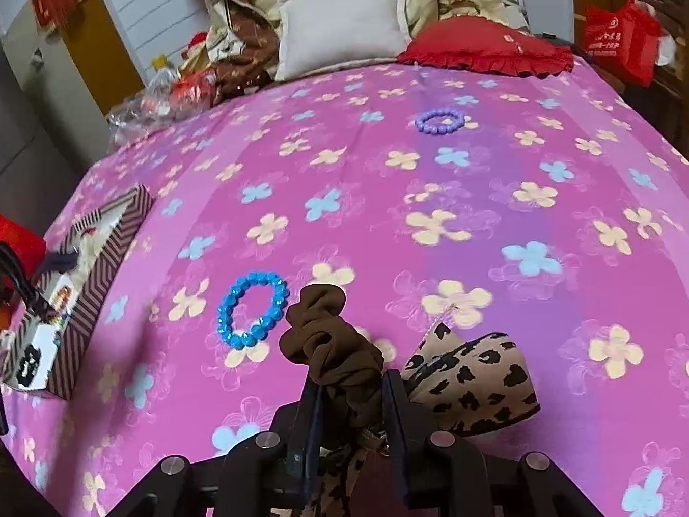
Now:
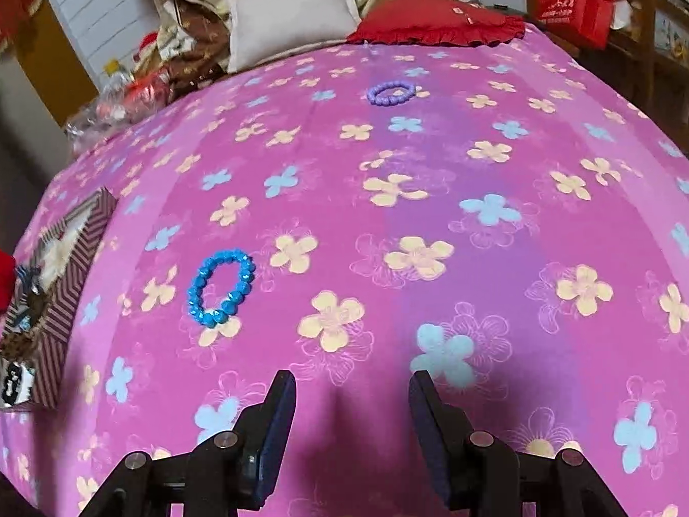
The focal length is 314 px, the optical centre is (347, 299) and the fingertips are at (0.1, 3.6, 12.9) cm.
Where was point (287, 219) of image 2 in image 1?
[326, 246]
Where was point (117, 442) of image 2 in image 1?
[131, 446]
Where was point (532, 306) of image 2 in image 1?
[563, 365]
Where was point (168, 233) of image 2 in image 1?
[203, 243]
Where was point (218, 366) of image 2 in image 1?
[241, 390]
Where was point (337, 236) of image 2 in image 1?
[376, 271]
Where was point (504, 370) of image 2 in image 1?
[527, 428]
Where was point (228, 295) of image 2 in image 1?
[259, 319]
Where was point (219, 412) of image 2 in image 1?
[238, 435]
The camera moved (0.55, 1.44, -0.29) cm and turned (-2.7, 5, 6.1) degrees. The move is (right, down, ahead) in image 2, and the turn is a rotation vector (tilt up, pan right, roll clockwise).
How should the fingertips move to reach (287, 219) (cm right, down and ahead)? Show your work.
Match in image 1: (326, 246)
Lens distortion: too large to triangulate
Depth by eye ≈ 25.1 cm
Right of the camera ≈ -4.9 cm
Down from the camera ≈ -6.7 cm
From the fingertips = (right, down, depth) − fingertips = (-4.9, -6.7, 25.1) − (0.1, 3.6, 12.9) = (-5.0, -10.3, 12.2) cm
Would the fingertips close on that exact spot? no
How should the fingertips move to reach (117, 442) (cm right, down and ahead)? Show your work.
Match in image 1: (131, 446)
Lens distortion: too large to triangulate
Depth by eye ≈ 17.9 cm
Right of the camera ≈ -18.0 cm
Down from the camera ≈ 11.2 cm
From the fingertips = (right, down, depth) − fingertips = (-18.0, 11.2, 17.9) − (0.1, 3.6, 12.9) = (-18.1, 7.6, 5.0) cm
Would the fingertips close on that exact spot? no
